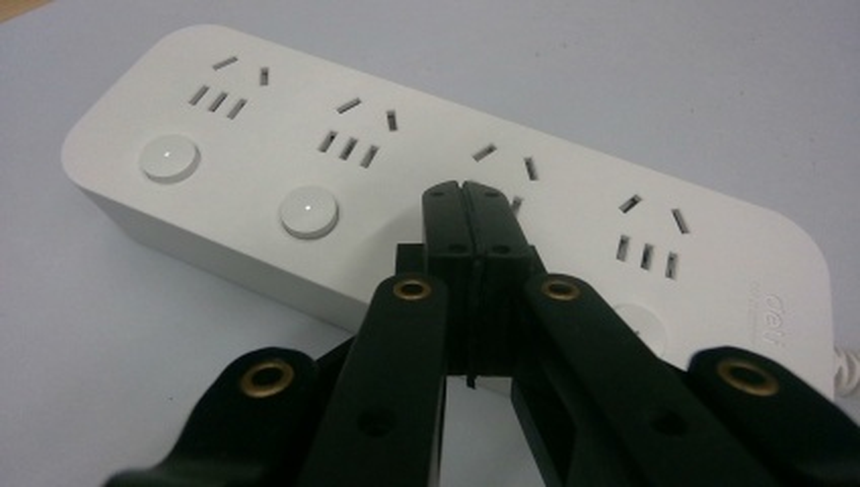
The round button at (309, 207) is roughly 14 mm across.
